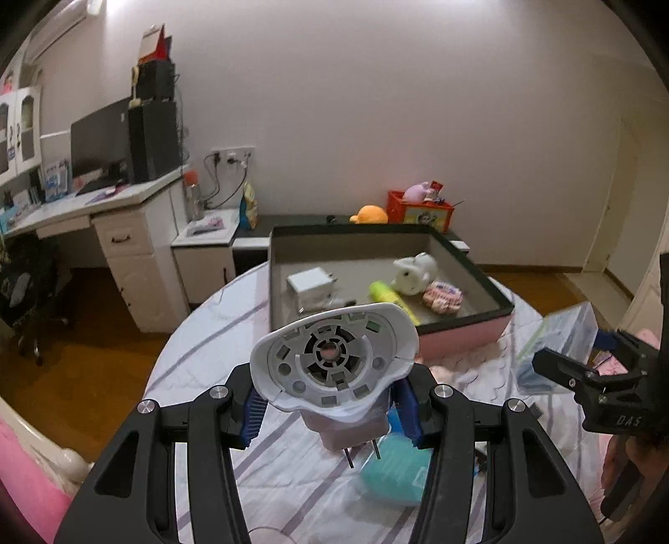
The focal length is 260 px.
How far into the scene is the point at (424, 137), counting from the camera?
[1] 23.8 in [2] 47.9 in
2
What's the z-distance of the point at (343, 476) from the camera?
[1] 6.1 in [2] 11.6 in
1
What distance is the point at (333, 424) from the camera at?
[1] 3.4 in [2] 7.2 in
1
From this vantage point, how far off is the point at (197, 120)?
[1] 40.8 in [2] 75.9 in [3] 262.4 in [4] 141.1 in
1
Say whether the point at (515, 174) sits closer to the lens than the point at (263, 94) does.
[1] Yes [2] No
2
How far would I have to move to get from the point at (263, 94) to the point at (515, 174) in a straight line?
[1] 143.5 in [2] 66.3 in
2
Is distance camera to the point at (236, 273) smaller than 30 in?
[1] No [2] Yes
1
